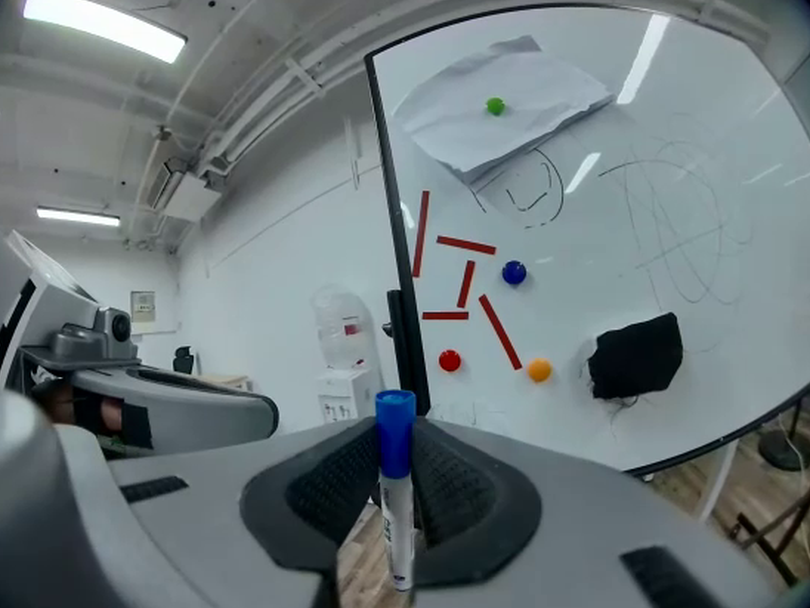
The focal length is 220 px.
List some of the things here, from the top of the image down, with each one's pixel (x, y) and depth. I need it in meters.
1. blue round magnet: [515, 272], 0.253 m
2. red round magnet: [450, 360], 0.290 m
3. orange round magnet: [538, 370], 0.244 m

